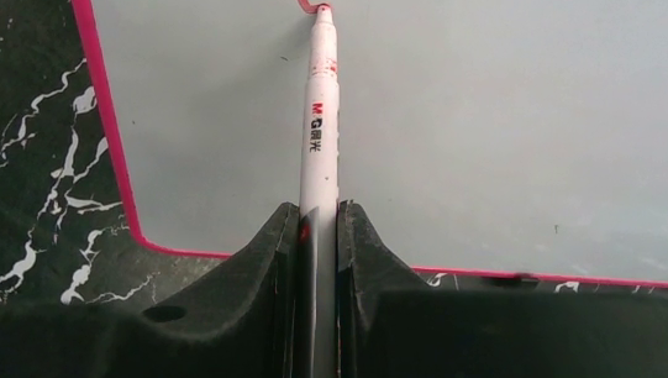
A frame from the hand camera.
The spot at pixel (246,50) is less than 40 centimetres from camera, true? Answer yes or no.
Yes
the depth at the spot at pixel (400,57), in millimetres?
About 182 millimetres
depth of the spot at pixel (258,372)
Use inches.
About 3.0 inches
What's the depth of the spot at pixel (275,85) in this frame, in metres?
About 0.191 metres
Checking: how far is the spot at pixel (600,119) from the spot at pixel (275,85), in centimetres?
About 13.5 centimetres
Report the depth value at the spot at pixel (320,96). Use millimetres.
About 149 millimetres
